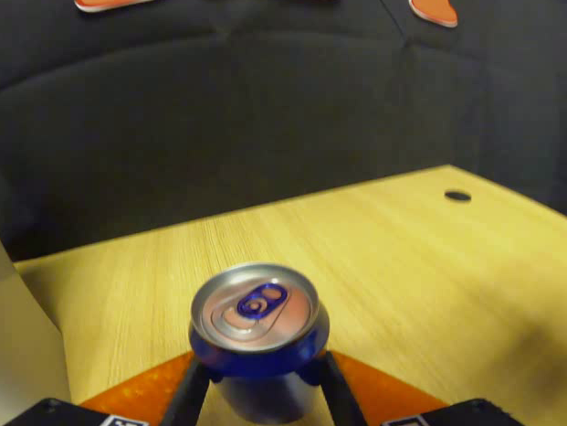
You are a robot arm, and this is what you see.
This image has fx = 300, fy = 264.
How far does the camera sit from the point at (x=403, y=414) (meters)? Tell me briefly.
The point at (x=403, y=414) lies at roughly 0.072m from the camera.
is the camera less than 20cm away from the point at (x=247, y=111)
no
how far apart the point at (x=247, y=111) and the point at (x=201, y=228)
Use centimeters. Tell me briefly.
The point at (x=247, y=111) and the point at (x=201, y=228) are 20.3cm apart.
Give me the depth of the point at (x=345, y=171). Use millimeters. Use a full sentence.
Looking through the camera, the point at (x=345, y=171) is about 491mm away.
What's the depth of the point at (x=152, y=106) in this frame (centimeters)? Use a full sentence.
The point at (x=152, y=106) has a depth from the camera of 32.3cm.
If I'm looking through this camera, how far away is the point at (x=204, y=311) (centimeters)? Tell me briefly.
The camera is separated from the point at (x=204, y=311) by 10.7cm.
